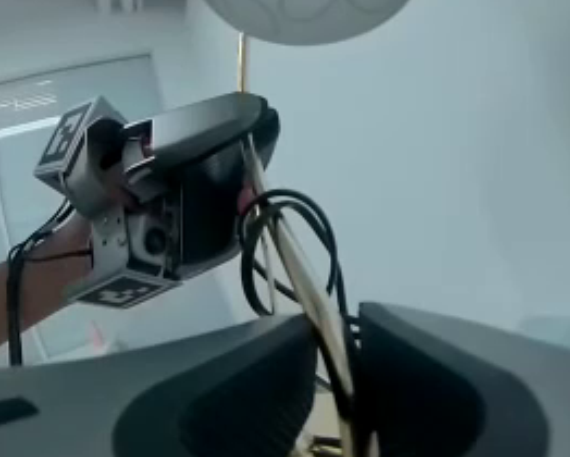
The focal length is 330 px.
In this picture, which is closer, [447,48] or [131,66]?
[447,48]

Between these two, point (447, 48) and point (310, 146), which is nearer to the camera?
point (447, 48)

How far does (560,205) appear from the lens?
0.386m

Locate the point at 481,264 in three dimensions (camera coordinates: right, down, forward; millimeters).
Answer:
(356, 81, 549)

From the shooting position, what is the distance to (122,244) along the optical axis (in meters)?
0.217

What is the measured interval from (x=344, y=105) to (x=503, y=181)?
42.3cm

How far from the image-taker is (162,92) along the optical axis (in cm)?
202.9

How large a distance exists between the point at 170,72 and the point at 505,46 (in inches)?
85.10

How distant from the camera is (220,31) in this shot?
1382 millimetres

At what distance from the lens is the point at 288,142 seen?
3.482 feet

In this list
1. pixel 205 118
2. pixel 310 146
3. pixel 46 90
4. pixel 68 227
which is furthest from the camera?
pixel 46 90

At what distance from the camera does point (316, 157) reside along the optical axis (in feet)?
3.055

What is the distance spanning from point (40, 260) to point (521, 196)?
0.600m

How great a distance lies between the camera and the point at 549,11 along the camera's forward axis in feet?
0.928

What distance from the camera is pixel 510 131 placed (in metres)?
0.414

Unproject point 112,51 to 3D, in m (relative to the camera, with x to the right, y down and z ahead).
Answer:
(-1.217, -1.120, 1.916)

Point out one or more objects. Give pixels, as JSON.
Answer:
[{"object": "black cord", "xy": [292, 240]}]

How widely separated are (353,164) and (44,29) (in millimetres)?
2351
